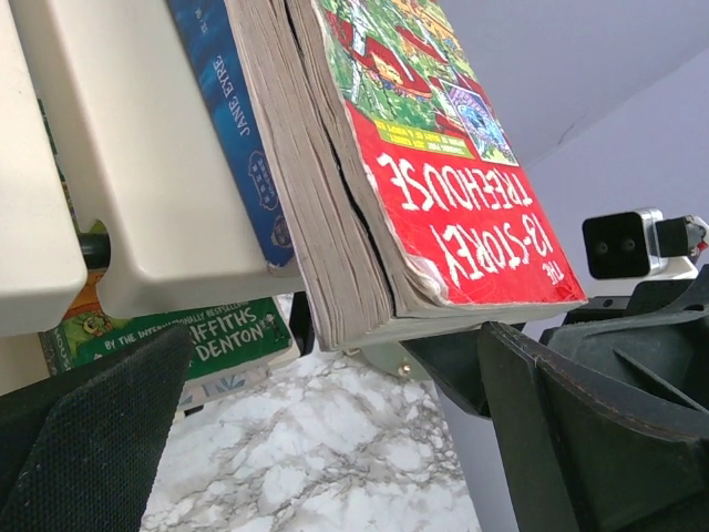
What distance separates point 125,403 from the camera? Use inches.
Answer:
I'd say 4 in.
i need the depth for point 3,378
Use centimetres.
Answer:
Close to 25 cm.
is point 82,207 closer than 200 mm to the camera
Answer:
yep
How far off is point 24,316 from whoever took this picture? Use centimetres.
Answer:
It's 10 cm away.
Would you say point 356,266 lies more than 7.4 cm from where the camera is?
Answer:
yep
